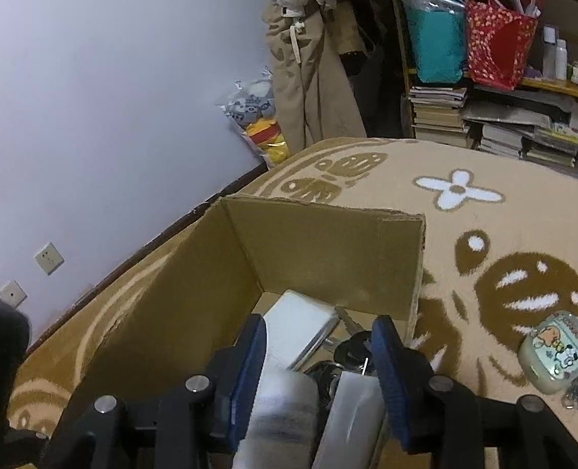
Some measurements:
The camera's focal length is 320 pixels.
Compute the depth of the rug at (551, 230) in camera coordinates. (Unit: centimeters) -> roughly 24.3 cm
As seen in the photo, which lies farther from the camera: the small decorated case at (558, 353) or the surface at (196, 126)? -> the surface at (196, 126)
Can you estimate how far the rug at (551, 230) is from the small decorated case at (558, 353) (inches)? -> roughly 6.2 in
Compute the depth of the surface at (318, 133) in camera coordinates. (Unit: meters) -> roughly 1.109 m
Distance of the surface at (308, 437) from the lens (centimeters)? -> roughly 14.4 cm
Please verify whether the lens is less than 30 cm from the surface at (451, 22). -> no
